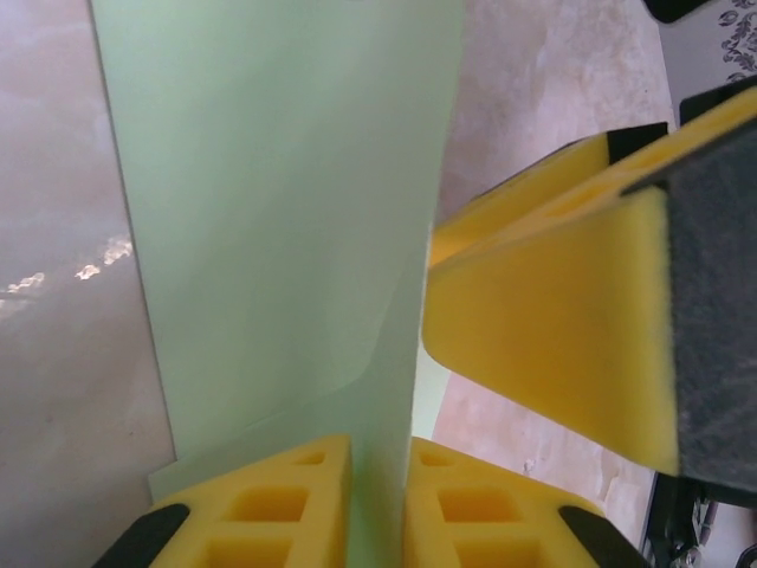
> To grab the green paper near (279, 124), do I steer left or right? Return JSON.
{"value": "left"}
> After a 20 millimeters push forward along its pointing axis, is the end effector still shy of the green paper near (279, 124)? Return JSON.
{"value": true}
